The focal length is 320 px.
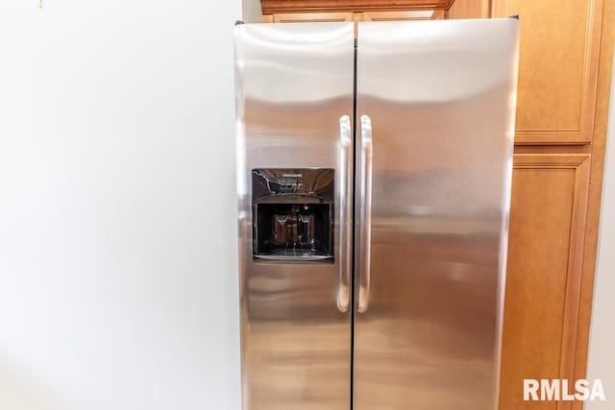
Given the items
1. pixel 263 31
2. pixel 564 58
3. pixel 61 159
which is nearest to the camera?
pixel 263 31

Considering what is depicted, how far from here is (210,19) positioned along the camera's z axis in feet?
4.33

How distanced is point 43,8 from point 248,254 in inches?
54.7

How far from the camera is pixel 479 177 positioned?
38.6 inches

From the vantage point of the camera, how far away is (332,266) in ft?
3.37

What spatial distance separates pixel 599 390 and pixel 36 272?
7.97 ft

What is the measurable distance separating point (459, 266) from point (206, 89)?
1175 millimetres

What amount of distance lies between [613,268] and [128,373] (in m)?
2.07

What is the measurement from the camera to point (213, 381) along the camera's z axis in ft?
4.74

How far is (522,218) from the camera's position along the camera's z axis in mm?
1254

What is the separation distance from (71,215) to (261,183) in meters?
0.99

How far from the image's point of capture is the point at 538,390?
1.29 metres

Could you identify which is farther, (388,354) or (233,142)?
(233,142)

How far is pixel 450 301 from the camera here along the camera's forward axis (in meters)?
1.02

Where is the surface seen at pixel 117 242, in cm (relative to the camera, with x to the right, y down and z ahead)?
(-84, 16, 142)

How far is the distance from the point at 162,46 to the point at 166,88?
171 millimetres

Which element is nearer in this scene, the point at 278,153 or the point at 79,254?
the point at 278,153

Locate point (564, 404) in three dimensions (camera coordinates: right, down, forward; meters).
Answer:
(1.03, 0.80, 1.29)

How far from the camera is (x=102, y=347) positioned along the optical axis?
1.46 m

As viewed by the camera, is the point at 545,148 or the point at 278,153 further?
the point at 545,148

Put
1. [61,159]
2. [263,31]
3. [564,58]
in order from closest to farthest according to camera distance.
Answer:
1. [263,31]
2. [564,58]
3. [61,159]

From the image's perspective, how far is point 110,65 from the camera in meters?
1.36

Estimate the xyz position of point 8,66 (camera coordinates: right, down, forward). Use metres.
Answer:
(-1.29, -0.60, 1.39)
